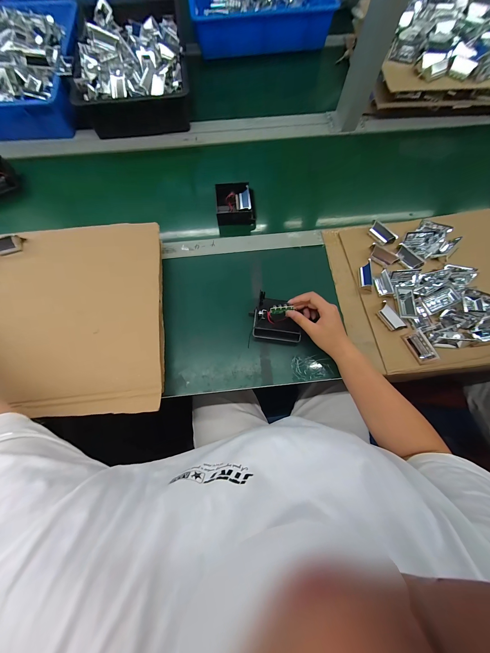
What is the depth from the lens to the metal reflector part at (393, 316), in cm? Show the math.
Edges: (385, 302), (406, 328)
Actual size parallel to the image plane ≈ 6.5 cm
Size in pixels = √((406 − 385)² + (328 − 302)²) = 33 px
Focal length ≈ 240 px
Distance = focal length × actual size ÷ size in pixels = 240 × 6.5 ÷ 33 = 47.3 cm
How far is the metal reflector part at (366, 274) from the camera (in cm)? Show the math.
Edges: (368, 260), (371, 287)
Actual size parallel to the image plane ≈ 5.7 cm
Size in pixels = √((371 − 368)² + (287 − 260)²) = 27 px
Distance = focal length × actual size ÷ size in pixels = 240 × 5.7 ÷ 27 = 50.7 cm
